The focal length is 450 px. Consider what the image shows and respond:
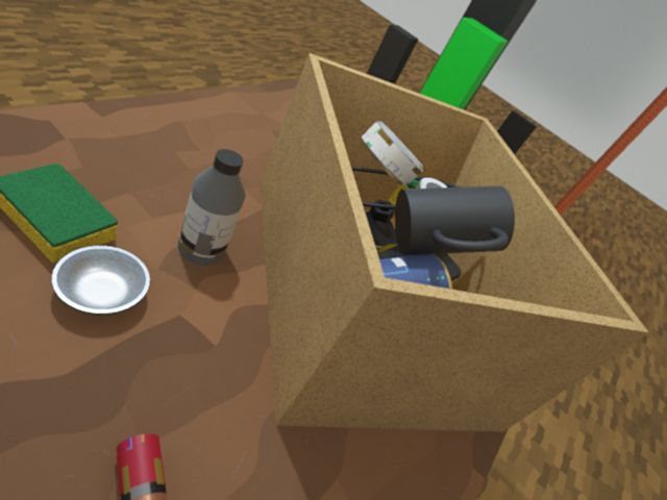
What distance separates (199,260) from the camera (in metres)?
0.550

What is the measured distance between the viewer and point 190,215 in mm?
516

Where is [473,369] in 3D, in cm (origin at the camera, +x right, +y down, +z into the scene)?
(13.4, 11.4, 42.8)

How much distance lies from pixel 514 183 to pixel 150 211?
1.592 ft

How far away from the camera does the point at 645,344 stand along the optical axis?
7.255ft

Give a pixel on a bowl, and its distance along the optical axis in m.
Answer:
[100,280], 0.480 m

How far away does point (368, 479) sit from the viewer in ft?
1.476

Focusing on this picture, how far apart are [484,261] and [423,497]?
12.55 inches

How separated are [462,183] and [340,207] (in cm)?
37.9

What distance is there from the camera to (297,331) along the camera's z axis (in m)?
0.442

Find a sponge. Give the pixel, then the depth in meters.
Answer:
(55, 210), 0.487 meters

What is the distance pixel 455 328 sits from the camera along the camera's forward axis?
0.371m

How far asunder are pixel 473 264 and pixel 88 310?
1.624 feet

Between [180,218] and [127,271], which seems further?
[180,218]

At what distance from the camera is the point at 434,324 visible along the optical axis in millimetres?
361

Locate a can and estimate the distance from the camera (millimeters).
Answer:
(391, 154), 531 millimeters

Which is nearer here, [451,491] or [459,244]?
[459,244]

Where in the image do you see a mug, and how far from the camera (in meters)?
[453,220], 0.444 meters

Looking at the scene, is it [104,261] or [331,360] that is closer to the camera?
[331,360]

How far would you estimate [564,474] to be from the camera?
1.427 metres

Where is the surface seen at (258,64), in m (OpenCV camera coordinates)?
(-0.446, -1.113, 2.690)
